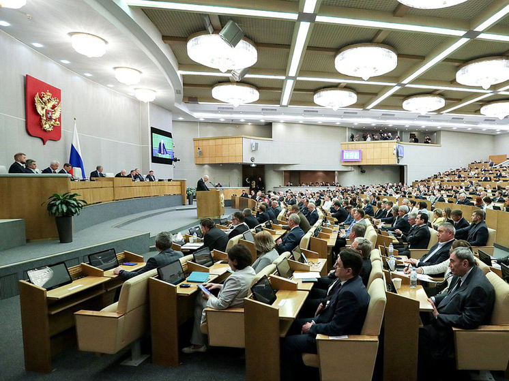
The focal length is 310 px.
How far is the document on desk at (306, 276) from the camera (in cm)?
344.3
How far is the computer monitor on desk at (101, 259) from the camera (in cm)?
371.3
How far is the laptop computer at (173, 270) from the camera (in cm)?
317.4
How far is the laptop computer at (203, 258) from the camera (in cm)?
387.3
